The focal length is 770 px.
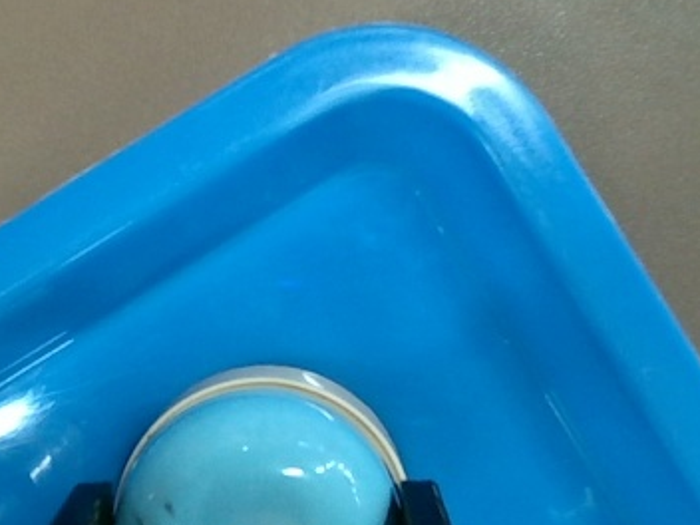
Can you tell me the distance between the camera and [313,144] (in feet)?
0.517

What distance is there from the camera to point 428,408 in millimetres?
177

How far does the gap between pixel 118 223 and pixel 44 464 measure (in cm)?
6.6

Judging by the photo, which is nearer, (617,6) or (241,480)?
(241,480)

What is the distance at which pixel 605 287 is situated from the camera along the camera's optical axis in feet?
0.488

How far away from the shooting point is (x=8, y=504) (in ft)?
0.571

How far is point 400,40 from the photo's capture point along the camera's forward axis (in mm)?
148

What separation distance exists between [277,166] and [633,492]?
10.5 centimetres

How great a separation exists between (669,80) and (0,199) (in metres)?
0.160

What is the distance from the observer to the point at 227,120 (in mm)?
146

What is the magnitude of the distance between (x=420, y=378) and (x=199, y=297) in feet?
0.176

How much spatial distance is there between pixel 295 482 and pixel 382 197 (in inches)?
2.70

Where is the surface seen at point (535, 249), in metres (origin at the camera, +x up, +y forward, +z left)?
(0.003, 0.152, -0.036)

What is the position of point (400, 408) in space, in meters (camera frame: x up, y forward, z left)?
(-0.033, 0.177, -0.011)

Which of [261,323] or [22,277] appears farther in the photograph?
[261,323]

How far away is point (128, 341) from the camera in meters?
0.175

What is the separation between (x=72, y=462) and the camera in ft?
0.573

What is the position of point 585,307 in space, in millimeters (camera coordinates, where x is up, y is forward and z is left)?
(-8, 150, -45)

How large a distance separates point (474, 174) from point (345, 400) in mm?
54

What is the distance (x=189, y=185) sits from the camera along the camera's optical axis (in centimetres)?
14.7

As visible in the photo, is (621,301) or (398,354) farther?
(398,354)
